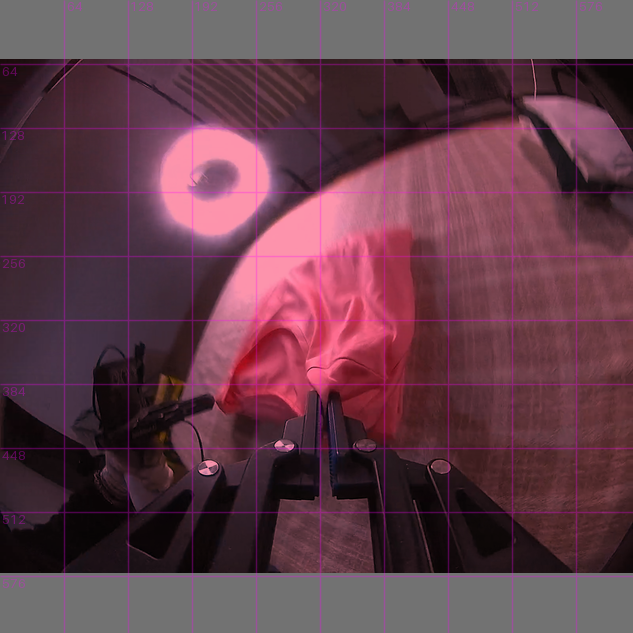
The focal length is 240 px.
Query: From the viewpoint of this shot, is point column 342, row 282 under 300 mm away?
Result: Yes.
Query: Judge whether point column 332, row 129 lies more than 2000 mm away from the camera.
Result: No.
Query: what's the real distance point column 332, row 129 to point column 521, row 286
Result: The straight-line distance between point column 332, row 129 and point column 521, row 286 is 1401 mm.
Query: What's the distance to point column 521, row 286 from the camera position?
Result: Point column 521, row 286 sits 127 mm from the camera.
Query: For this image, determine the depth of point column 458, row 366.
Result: From where the picture was taken, point column 458, row 366 is about 143 mm away.
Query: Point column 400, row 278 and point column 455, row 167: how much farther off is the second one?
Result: Compared with point column 400, row 278, point column 455, row 167 is farther from the lens by 32 mm.
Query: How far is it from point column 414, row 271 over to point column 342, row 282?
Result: The direct distance between point column 414, row 271 and point column 342, row 282 works out to 67 mm.
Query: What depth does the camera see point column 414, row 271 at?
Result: In this image, the depth of point column 414, row 271 is roughly 205 mm.
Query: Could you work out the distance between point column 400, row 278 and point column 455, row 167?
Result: In the real scene, point column 400, row 278 and point column 455, row 167 are separated by 205 mm, point to point.
